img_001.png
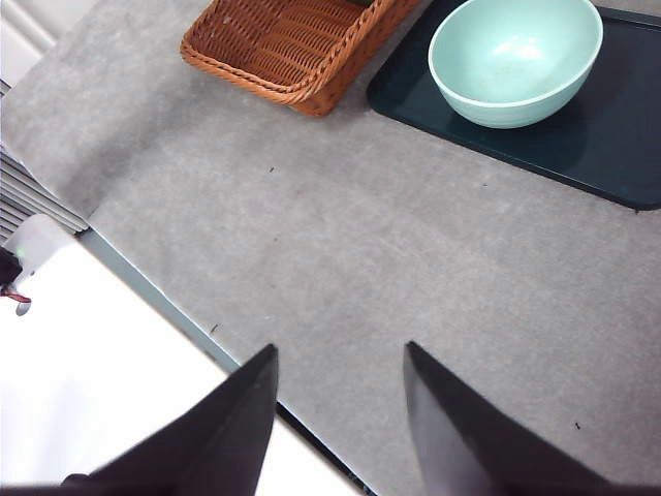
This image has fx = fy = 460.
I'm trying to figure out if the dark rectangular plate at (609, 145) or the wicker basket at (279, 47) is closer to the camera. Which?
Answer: dark rectangular plate
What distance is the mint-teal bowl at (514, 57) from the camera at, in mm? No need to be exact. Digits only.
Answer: 393
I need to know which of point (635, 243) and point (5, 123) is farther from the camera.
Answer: point (5, 123)
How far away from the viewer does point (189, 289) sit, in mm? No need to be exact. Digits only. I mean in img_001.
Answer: 418
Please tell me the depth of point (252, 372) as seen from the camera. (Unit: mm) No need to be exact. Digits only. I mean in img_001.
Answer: 103
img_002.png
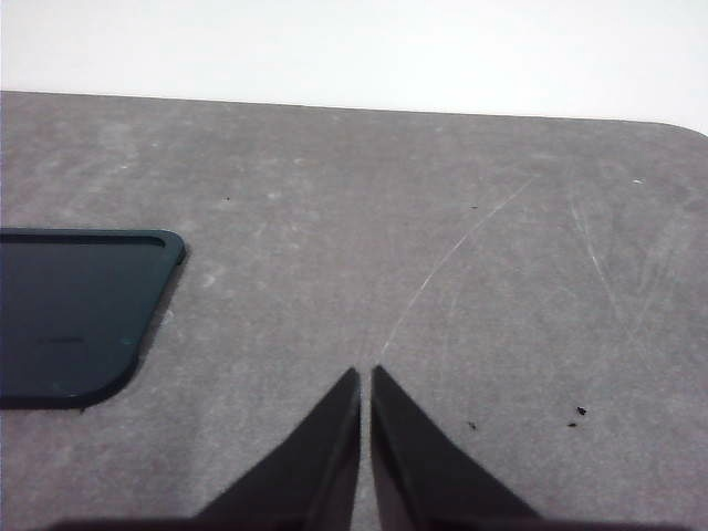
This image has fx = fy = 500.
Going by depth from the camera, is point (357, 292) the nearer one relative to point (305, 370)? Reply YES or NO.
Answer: NO.
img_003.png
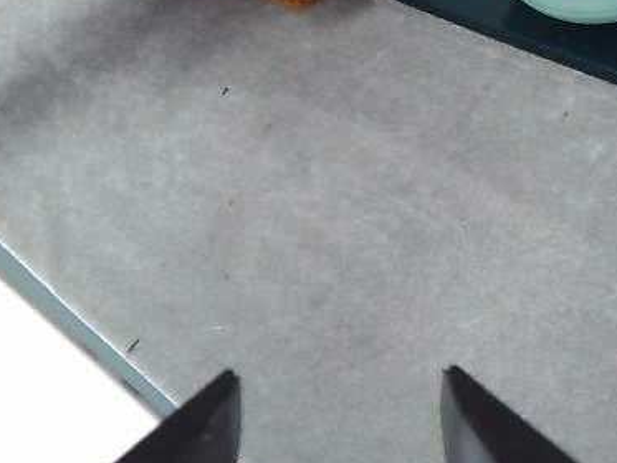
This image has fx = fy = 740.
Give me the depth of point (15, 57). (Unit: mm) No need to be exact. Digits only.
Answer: 533
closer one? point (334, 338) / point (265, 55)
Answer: point (334, 338)
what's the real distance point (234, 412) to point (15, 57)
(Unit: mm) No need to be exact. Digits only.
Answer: 485
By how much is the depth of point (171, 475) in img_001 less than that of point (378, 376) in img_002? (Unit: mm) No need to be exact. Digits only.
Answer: 47
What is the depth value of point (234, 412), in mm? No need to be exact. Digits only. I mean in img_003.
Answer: 115
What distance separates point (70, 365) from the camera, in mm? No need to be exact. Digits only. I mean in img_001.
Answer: 425
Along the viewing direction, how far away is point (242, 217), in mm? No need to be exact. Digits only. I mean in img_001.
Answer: 435
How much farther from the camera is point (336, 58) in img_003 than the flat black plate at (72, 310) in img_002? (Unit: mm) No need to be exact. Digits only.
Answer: 122
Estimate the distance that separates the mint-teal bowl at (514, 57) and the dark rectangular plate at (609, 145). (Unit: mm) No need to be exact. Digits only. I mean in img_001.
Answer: 111
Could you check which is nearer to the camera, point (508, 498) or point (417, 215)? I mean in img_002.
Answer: point (508, 498)
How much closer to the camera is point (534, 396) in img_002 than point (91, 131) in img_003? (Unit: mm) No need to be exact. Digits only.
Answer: 200
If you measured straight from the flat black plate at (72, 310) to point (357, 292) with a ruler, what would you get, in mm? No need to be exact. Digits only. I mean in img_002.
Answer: 177
